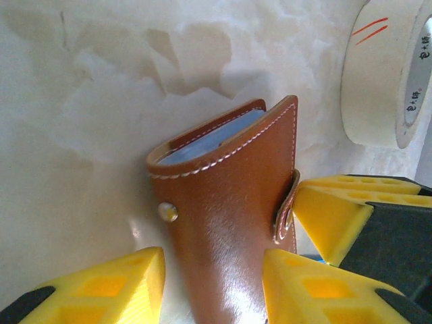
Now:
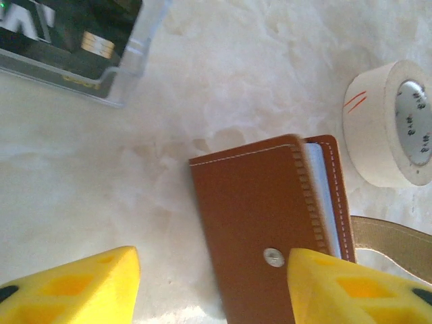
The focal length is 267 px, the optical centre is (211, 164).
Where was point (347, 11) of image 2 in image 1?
out of view
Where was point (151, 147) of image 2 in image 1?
[54, 23]
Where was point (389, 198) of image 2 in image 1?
[359, 156]
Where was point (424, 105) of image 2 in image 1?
[428, 54]
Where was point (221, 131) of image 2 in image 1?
[199, 26]
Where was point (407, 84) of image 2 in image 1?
[429, 20]
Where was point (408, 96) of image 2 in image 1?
[416, 40]
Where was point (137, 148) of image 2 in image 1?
[15, 15]
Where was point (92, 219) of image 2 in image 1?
out of view
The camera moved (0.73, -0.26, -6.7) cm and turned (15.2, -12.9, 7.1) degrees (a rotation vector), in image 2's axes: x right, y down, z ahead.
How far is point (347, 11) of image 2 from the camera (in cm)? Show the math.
Match in image 1: out of view, so can't triangulate
Estimated depth: about 26.1 cm
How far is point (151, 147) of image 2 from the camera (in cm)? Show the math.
Match in image 1: (54, 23)
Lens distortion: small
Without the rotation = (54, 23) rotated by (-15.2, 12.9, -7.1) degrees = (127, 126)
Disparity in x = 127 - 151 = -24 px
Pixels from centre = 127 - 211 = -84 px
Depth = (focal length * move right - pixels from centre * move ahead) / disparity = (267 * 0.73 - (-84) * (-6.7)) / (-24) = (194.91 - 562.8) / (-24) = -367.89 / (-24) = 15.3 cm
